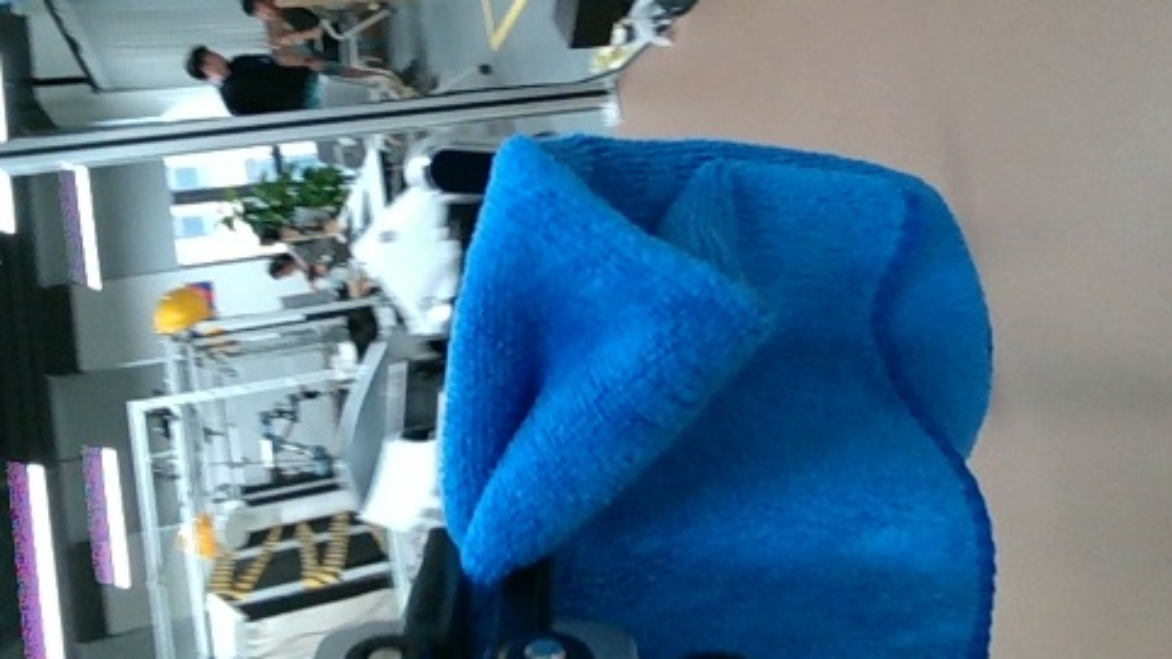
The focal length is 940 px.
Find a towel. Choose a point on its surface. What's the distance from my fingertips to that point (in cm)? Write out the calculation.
Where the fingertips would meet: pixel (489, 580), depth ≈ 16.4 cm
Towel: pixel (740, 429), depth ≈ 15.6 cm
Forward = object depth - fingertip depth = 15.6 - 16.4 = -0.8 cm
Right of the fingertips ≈ 4.2 cm
Down from the fingertips ≈ -2.8 cm
Straight-line distance = sqrt(forward^2 + right^2 + down^2) = sqrt((-0.8)^2 + 4.2^2 + (-2.8)^2) = 5.1 cm
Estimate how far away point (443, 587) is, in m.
0.138
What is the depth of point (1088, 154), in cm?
66.9
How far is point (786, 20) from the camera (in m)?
1.008
